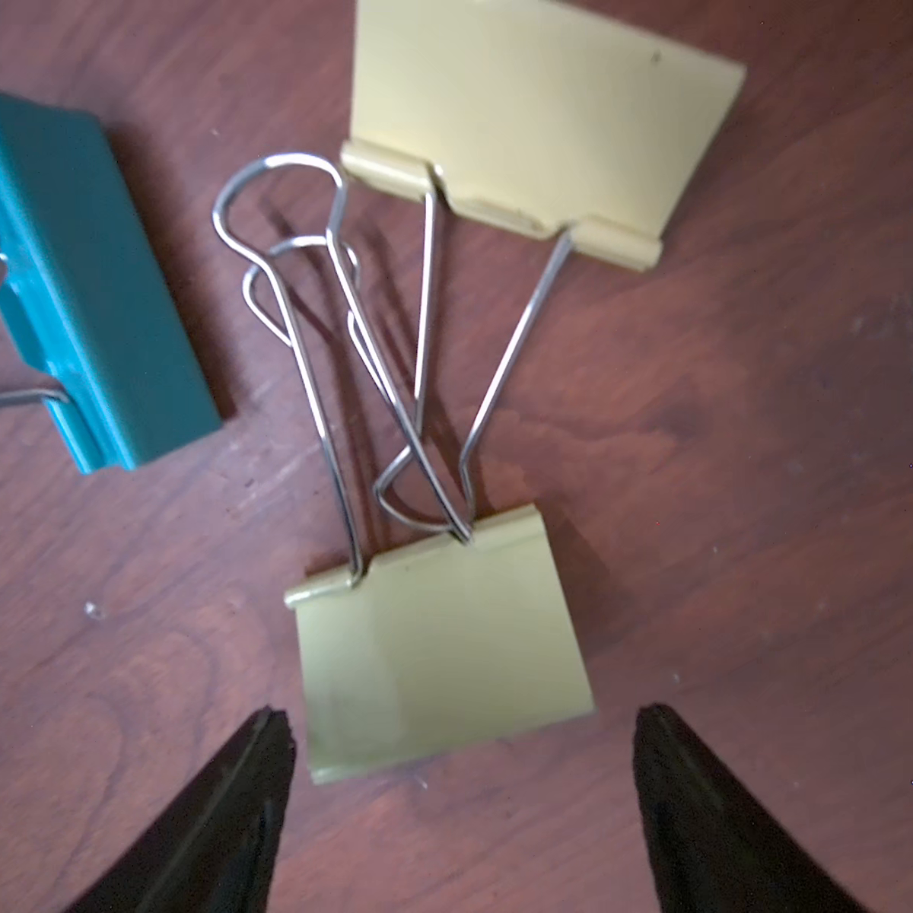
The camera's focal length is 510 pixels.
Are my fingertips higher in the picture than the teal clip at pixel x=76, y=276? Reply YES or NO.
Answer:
NO
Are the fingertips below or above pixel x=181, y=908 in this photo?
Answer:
above
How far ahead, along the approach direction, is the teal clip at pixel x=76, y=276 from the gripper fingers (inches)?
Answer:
0.5 in
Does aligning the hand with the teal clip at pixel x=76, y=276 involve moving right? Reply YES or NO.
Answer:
NO
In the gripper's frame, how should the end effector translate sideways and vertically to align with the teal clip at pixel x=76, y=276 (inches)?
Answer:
left 2.3 in, then up 3.0 in
